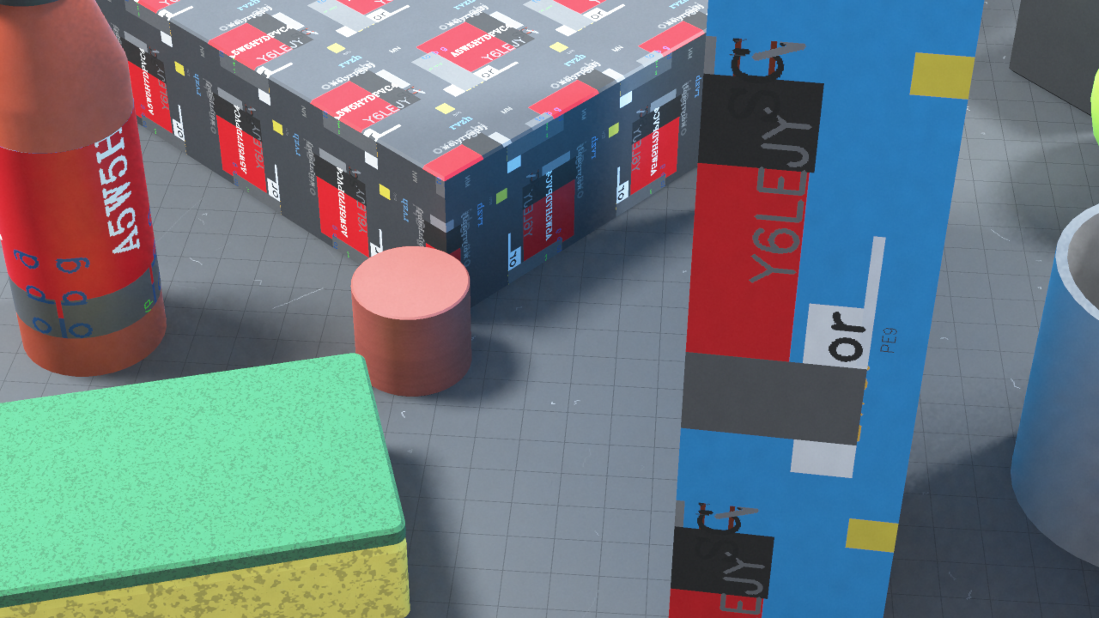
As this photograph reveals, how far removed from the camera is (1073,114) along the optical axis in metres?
0.71

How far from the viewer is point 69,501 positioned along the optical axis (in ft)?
1.66

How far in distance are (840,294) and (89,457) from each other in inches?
8.08

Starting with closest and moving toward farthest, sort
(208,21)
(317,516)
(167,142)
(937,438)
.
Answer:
1. (317,516)
2. (937,438)
3. (208,21)
4. (167,142)

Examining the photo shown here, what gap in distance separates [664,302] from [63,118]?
19.6 centimetres

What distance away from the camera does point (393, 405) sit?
587 mm

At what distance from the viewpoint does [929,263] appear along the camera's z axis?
1.416ft

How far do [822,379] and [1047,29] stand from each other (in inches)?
11.92

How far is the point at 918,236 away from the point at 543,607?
15.8 cm

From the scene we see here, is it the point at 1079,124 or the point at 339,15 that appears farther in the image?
the point at 1079,124

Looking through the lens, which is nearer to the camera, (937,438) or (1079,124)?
(937,438)

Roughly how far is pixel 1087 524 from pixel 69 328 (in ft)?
0.97

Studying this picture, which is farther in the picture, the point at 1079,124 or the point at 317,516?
the point at 1079,124

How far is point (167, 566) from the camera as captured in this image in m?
0.49

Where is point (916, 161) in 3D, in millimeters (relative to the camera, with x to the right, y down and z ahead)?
(77, -31, 416)

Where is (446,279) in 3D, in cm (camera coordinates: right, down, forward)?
(-3.0, -0.9, 58.5)

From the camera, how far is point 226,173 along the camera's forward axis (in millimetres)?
674

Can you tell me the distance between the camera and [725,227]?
1.422ft

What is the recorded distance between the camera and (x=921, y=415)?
585 mm

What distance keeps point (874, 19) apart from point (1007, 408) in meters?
0.22

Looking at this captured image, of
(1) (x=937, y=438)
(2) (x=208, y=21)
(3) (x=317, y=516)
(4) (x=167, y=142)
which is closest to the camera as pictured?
(3) (x=317, y=516)

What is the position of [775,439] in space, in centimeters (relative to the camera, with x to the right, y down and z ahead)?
(5.4, 3.1, 47.0)

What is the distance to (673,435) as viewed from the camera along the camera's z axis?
578mm
